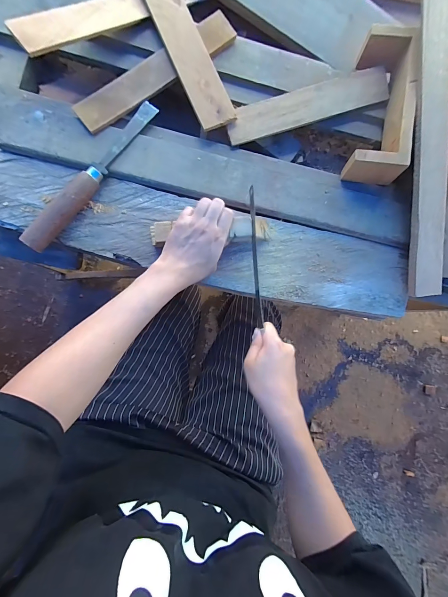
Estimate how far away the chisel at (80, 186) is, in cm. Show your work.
Endpoints: (157, 108), (27, 246)
Actual span ≈ 26.5 cm
Span in pixels = √((157 - 27)² + (246 - 108)²) = 190 px
Focal length ≈ 280 px
Distance from the camera = focal length · actual span / span in pixels = 280 · 26.5 / 190 = 39.1 cm
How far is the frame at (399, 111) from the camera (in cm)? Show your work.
Endpoints: (397, 26), (373, 185)
Actual span ≈ 24.3 cm
Span in pixels = √((397 - 373)² + (185 - 26)²) = 161 px
Distance from the camera = focal length · actual span / span in pixels = 280 · 24.3 / 161 = 42.3 cm
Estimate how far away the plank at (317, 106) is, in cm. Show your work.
Endpoints: (227, 130), (386, 80)
Actual span ≈ 26.0 cm
Span in pixels = √((386 - 227)² + (130 - 80)²) = 167 px
Distance from the camera = focal length · actual span / span in pixels = 280 · 26.0 / 167 = 43.6 cm
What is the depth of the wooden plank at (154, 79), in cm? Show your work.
Endpoints: (81, 122), (229, 24)
Actual span ≈ 26.1 cm
Span in pixels = √((229 - 81)² + (122 - 24)²) = 178 px
Distance from the camera = focal length · actual span / span in pixels = 280 · 26.1 / 178 = 41.1 cm
